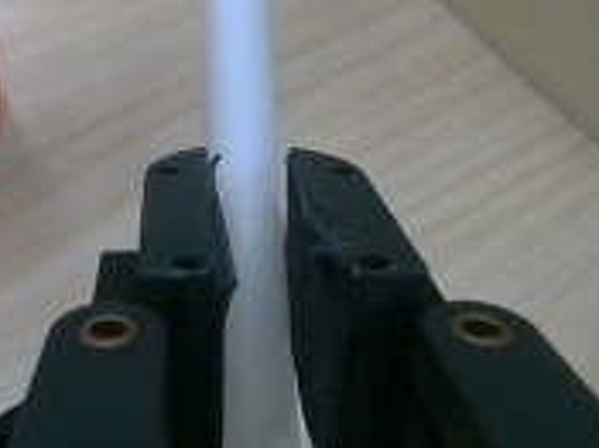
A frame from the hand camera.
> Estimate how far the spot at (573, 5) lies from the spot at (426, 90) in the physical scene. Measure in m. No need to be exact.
About 0.04 metres
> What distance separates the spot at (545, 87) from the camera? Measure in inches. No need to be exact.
About 9 inches
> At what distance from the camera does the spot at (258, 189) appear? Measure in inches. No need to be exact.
About 4 inches
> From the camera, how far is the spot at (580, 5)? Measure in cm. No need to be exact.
About 20 centimetres
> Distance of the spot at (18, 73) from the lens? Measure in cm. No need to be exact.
About 20 centimetres
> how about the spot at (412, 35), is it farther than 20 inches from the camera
No
